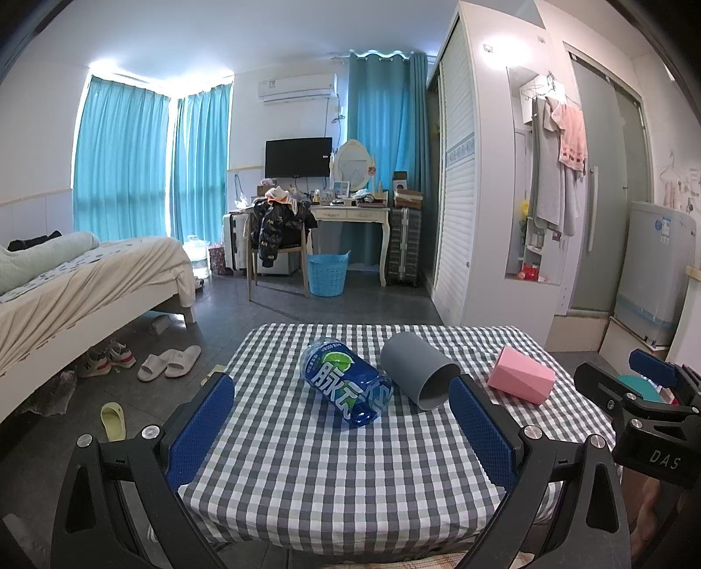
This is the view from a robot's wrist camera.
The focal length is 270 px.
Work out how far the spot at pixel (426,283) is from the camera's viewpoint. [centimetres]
Looks like 245.1 cm.
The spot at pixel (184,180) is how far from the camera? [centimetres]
Somewhere near 294.5 cm.
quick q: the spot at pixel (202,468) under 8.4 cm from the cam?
no
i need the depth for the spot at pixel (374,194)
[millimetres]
Its depth is about 2497 mm.
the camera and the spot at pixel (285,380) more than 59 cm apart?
no
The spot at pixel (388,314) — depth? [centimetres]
That's 189.9 cm.
